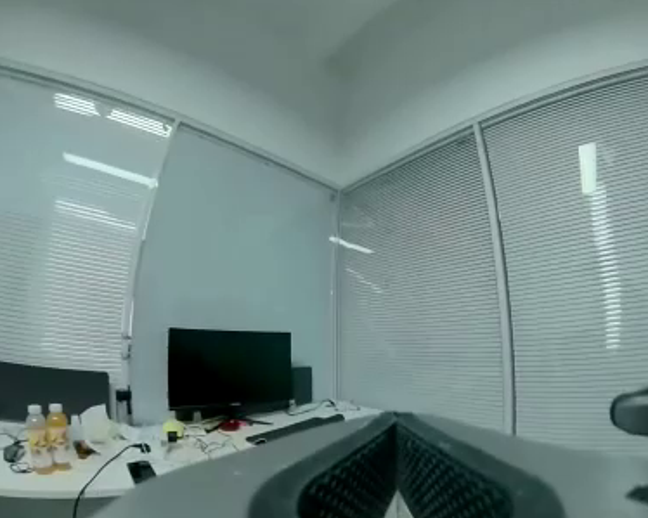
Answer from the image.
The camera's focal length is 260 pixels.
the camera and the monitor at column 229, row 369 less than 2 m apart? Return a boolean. true
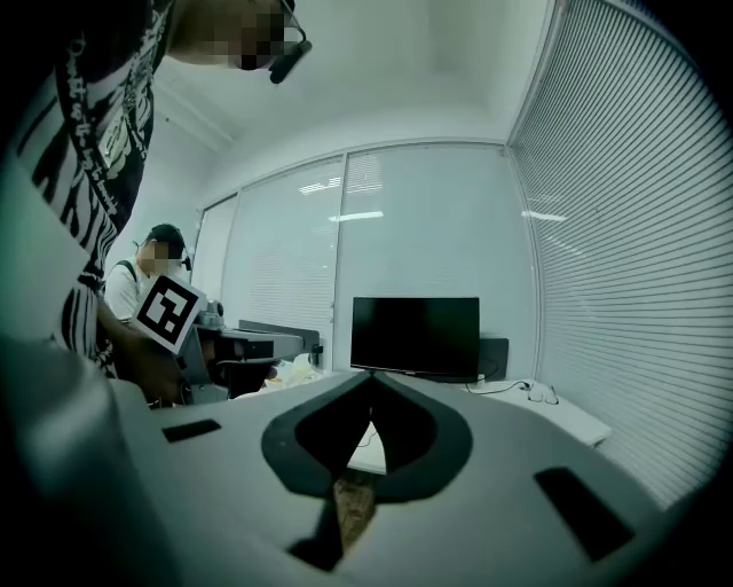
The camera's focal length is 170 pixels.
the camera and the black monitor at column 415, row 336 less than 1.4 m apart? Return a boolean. true
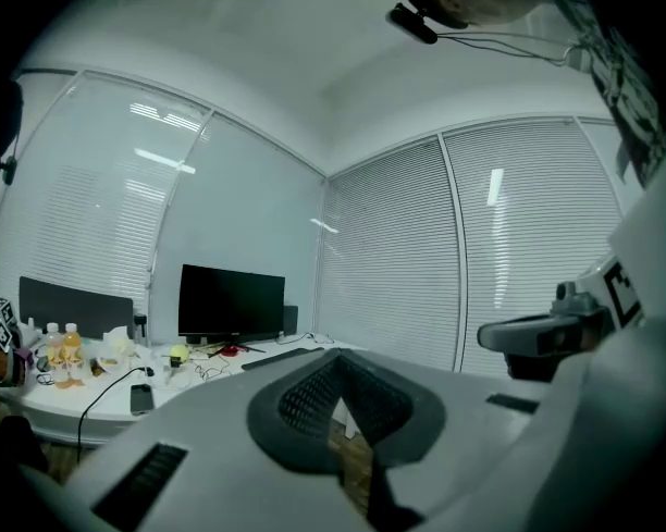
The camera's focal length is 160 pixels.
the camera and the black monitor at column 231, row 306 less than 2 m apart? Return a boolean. true
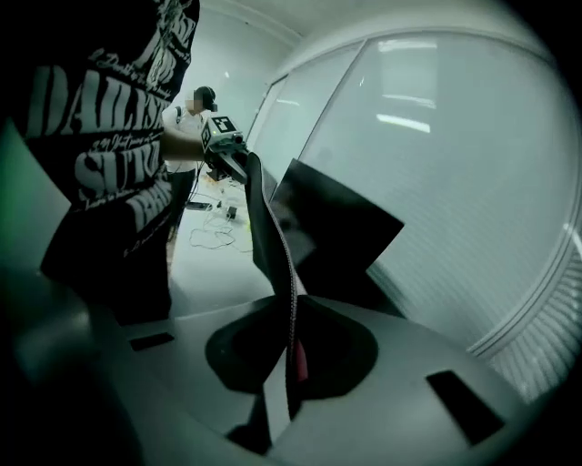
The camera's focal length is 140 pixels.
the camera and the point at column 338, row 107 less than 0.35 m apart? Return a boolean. false
